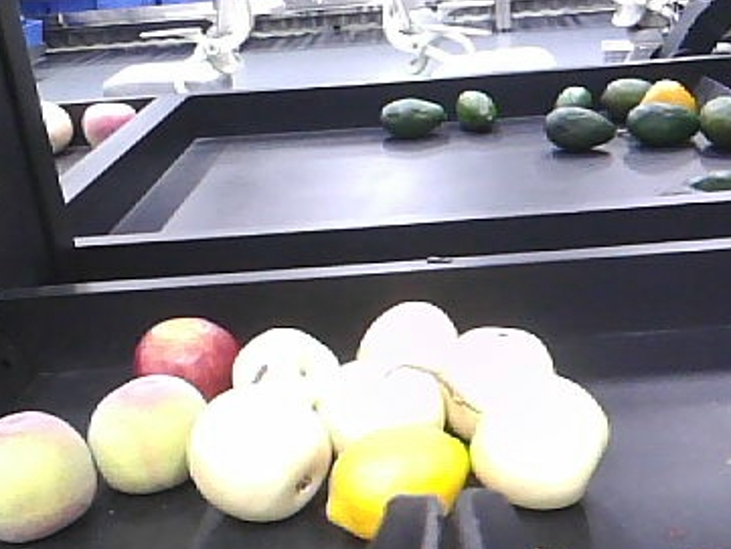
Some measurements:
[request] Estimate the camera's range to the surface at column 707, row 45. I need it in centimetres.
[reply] Somewhere near 241.4 centimetres.
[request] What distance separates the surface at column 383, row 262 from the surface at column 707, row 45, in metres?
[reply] roughly 1.779 metres
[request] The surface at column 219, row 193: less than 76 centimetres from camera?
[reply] nope
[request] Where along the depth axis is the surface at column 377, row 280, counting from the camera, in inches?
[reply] The depth is 32.4 inches.
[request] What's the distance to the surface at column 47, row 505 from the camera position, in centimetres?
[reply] I'd estimate 62.0 centimetres.
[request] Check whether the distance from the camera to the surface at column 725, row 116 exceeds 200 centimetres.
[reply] nope
